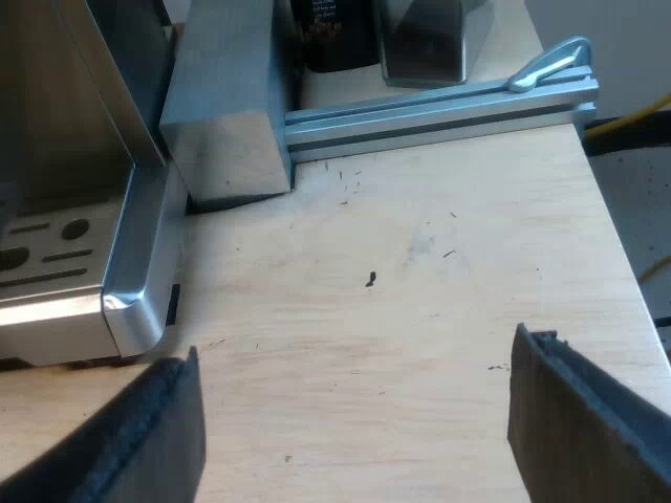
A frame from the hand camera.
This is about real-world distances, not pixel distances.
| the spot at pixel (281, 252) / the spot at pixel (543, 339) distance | 0.368 m |
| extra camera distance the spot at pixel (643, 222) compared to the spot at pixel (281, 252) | 0.884 m |
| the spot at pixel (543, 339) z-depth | 0.108 m |
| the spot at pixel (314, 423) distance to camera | 0.369 m |
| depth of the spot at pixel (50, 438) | 0.395 m |
